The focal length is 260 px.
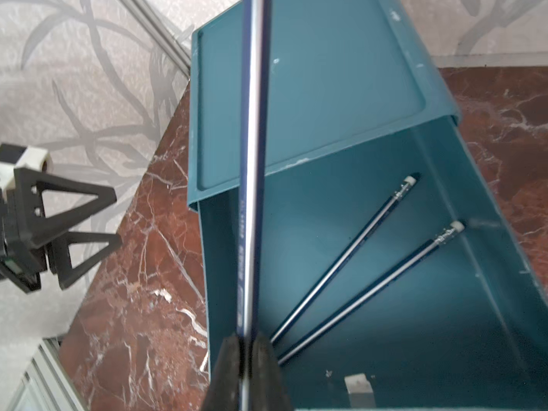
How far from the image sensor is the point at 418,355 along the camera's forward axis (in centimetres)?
18.7

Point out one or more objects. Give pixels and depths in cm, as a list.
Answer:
- teal tier (444, 286): 19.2 cm

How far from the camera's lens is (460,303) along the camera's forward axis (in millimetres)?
187

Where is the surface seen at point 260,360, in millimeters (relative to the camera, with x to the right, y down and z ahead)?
(-5, 44, 80)

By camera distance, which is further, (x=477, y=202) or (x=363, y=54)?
(x=363, y=54)

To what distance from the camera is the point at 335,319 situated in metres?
0.207

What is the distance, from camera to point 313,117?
0.187 meters

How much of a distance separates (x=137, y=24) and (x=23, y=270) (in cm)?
57.3

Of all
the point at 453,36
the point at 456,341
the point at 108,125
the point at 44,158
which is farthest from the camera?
the point at 108,125

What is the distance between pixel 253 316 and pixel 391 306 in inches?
5.83

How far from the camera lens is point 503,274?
6.29 inches

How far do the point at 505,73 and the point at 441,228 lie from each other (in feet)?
0.984

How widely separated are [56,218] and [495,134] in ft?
1.599

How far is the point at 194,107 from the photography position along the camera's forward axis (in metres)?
0.242

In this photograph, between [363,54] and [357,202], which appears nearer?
[363,54]

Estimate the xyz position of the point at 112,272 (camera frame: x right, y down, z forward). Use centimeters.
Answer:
(-35.5, 13.7, 53.5)

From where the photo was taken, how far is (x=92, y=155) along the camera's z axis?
549 millimetres

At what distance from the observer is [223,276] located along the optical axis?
219 millimetres
